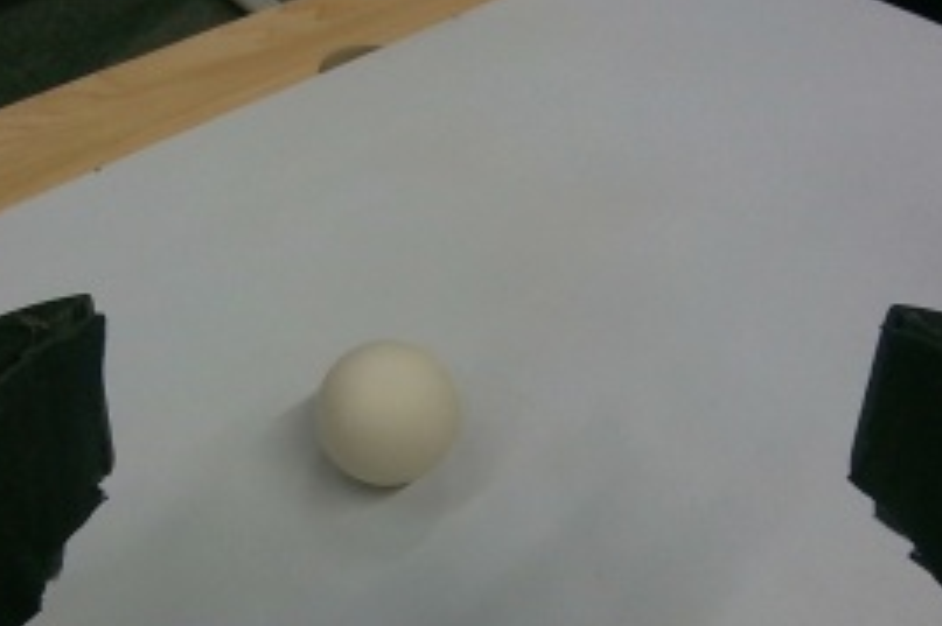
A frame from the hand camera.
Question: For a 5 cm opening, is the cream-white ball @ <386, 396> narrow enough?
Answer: Yes

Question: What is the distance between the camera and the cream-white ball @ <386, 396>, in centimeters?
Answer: 19.6 cm

